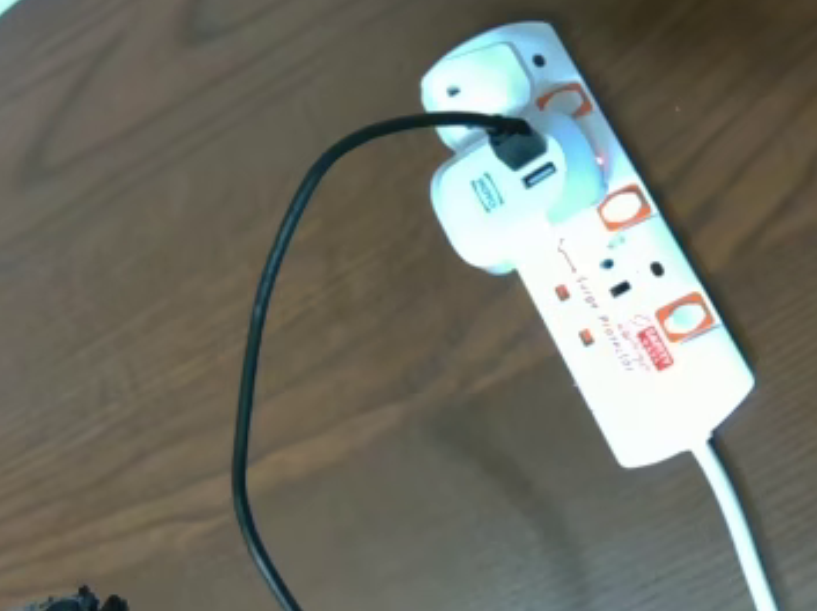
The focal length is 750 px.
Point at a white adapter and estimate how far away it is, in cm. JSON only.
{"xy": [554, 218], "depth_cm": 29.9}
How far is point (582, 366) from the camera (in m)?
0.321
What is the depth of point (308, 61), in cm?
39.9
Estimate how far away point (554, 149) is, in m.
0.294
